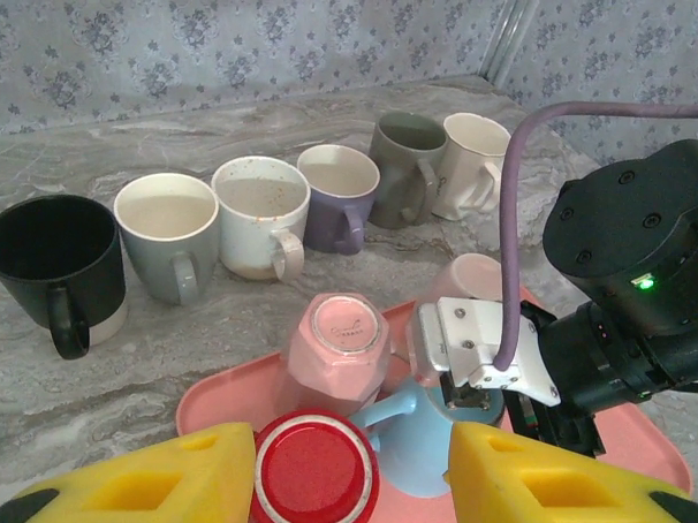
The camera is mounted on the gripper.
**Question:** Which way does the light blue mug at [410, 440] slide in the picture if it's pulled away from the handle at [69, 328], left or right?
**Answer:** right

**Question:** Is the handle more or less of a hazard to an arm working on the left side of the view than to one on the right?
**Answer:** more

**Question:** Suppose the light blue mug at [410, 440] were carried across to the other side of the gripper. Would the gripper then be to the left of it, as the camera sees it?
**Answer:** no

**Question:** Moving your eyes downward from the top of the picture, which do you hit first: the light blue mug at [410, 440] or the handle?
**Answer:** the handle

